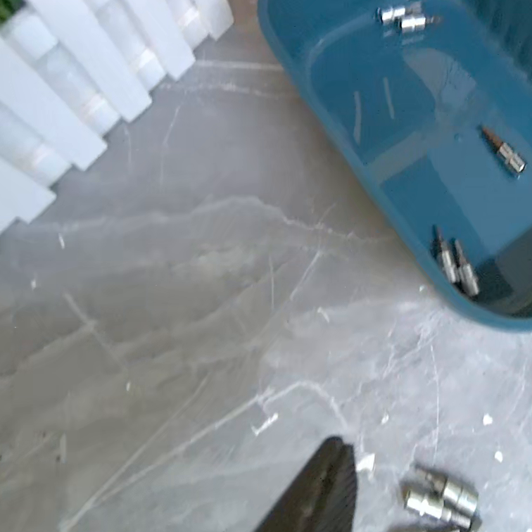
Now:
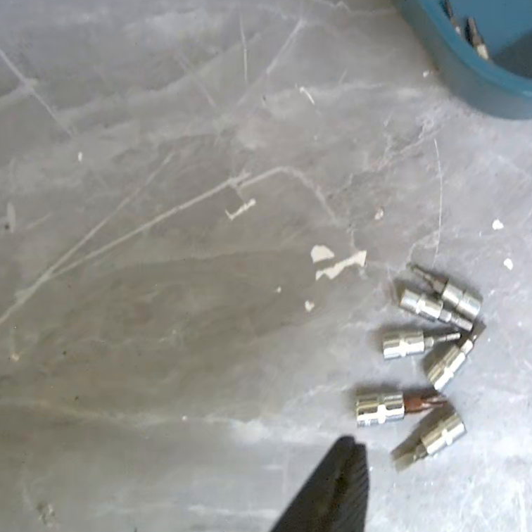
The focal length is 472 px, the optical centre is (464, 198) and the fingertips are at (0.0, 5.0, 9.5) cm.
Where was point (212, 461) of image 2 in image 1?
out of view
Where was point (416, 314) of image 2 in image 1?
[420, 515]
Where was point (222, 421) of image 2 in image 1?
out of view
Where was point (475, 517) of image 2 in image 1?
out of view
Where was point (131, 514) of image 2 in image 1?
out of view
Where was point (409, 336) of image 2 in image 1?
out of view
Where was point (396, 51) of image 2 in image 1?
[397, 271]
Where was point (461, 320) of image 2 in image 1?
[460, 517]
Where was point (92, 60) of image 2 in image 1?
[145, 298]
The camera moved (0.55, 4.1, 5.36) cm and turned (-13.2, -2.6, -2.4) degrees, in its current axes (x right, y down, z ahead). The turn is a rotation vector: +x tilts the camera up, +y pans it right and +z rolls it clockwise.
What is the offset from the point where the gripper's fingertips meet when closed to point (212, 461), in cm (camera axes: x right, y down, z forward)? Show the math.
Same point in image 1: out of view, so can't triangulate
Depth by eye ≈ 19.3 cm
Right of the camera ≈ -10.4 cm
Down from the camera ≈ 10.1 cm
Offset = (right, down, depth) - fingertips = (-10.4, 10.1, 19.3) - (0.0, 5.0, 9.5) = (-10.4, 5.1, 9.8) cm
If I closed now, would that point be between the fingertips? no
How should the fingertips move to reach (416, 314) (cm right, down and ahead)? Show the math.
Same point in image 1: (420, 515)
Lens distortion: small, but non-square pixels can throw off triangulation
Depth by eye ≈ 20.7 cm
Right of the camera ≈ -2.1 cm
Down from the camera ≈ 4.8 cm
Offset = (right, down, depth) - fingertips = (-2.1, 4.8, 20.7) - (0.0, 5.0, 9.5) = (-2.1, -0.2, 11.2) cm
If I closed now, would that point be between the fingertips? no
